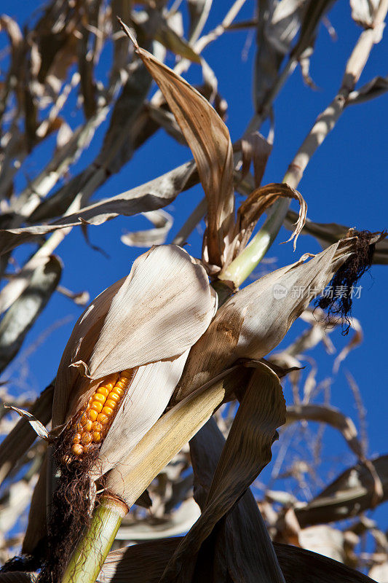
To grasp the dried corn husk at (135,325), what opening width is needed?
0.077 meters.

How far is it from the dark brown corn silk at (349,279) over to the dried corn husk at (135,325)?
0.201 meters.

